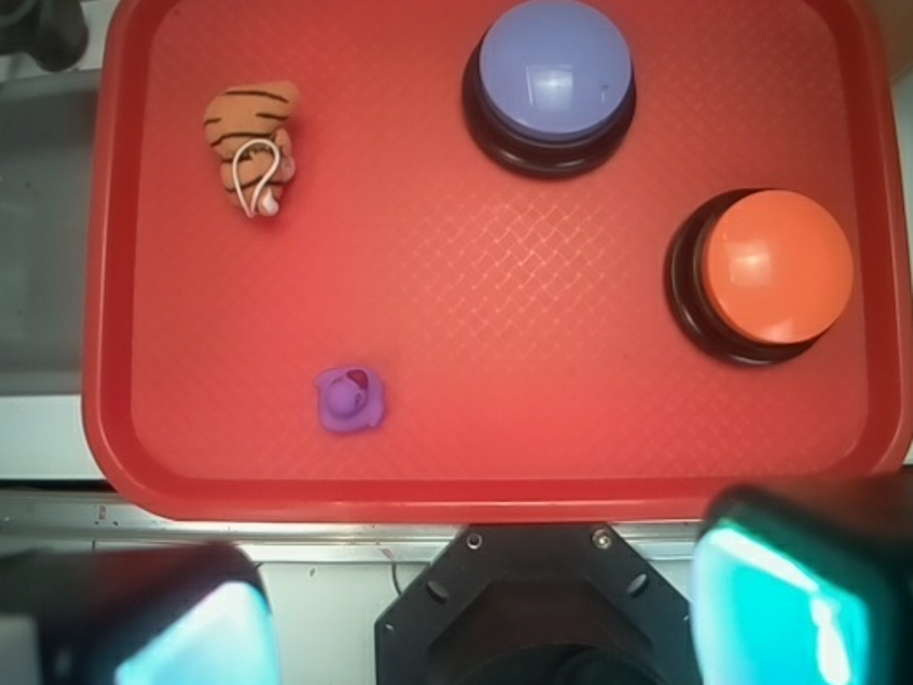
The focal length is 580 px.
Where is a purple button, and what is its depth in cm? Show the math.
Location: (556, 58)
Endpoints: (480, 70), (631, 70)
Size in pixels = 631 - 480 = 151 px
Real size ≈ 7.0 cm
Distance from the camera = focal length * real size / size in pixels = 580 * 7.0 / 151 = 26.9 cm
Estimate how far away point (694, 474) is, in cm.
28.3
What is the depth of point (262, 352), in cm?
28.4
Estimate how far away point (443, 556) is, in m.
0.26
